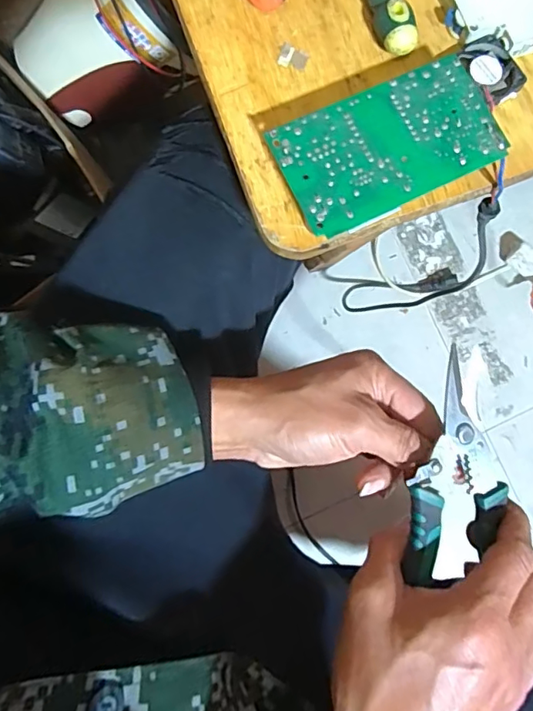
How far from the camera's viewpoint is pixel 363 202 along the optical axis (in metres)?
0.269

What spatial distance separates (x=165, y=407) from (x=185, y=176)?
15.7 cm

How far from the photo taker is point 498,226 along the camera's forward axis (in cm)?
81.1

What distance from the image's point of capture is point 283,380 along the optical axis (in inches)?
13.32

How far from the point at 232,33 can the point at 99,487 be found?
0.930 feet

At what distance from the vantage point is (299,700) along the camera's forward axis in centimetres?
40.3

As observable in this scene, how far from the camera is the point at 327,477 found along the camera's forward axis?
0.834m

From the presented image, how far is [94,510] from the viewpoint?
1.104 feet

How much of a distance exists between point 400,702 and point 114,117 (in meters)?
0.815

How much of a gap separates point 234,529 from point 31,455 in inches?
6.23

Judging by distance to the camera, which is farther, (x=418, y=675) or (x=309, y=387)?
(x=309, y=387)

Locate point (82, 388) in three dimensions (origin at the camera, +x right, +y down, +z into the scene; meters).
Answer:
(-0.097, 0.013, 0.309)

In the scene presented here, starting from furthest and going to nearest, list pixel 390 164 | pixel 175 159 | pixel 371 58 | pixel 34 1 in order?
pixel 34 1 > pixel 175 159 > pixel 371 58 > pixel 390 164

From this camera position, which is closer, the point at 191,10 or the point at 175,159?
the point at 191,10

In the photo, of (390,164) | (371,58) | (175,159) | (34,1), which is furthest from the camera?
(34,1)

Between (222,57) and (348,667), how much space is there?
350 mm

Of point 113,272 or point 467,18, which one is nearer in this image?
point 467,18

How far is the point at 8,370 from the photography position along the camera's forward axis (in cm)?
32.9

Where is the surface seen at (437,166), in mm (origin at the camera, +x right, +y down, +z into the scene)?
(95, -106, 267)

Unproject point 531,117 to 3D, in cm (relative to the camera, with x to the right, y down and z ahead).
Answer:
(16.9, -15.2, 29.3)

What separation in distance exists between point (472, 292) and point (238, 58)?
629mm

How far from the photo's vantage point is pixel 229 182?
35.6 centimetres

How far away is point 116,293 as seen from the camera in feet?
1.228
